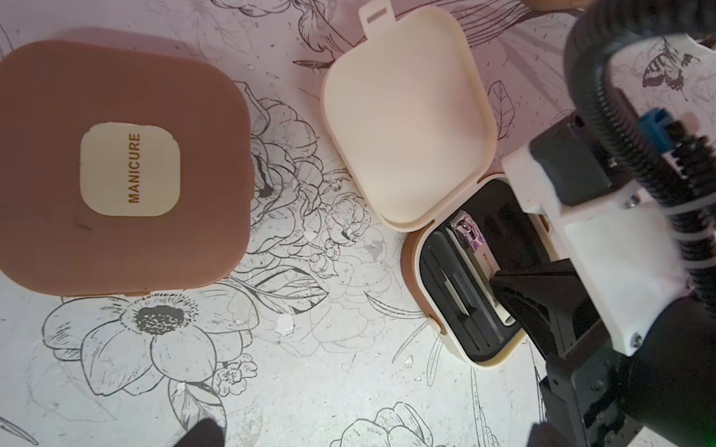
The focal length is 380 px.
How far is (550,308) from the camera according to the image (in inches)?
7.35

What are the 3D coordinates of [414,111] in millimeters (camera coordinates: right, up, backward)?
(39, 72, -260)

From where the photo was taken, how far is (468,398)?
269mm

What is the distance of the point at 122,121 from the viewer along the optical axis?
0.187 meters

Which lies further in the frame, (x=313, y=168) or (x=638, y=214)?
(x=313, y=168)

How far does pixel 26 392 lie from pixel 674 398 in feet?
0.952

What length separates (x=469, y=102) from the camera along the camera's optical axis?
0.273 m

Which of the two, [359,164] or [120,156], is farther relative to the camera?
[359,164]

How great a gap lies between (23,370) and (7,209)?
77 millimetres

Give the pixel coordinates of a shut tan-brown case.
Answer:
(113, 171)

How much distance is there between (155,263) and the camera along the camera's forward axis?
189mm

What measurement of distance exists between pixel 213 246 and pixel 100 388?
9.1 centimetres

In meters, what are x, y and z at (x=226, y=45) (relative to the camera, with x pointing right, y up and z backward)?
(-0.076, 0.097, -0.227)

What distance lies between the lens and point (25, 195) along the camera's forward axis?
0.174 metres

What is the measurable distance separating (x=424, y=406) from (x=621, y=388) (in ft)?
0.430

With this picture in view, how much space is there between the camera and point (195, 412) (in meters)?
0.215

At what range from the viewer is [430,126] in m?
0.264

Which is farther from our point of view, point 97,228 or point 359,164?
point 359,164
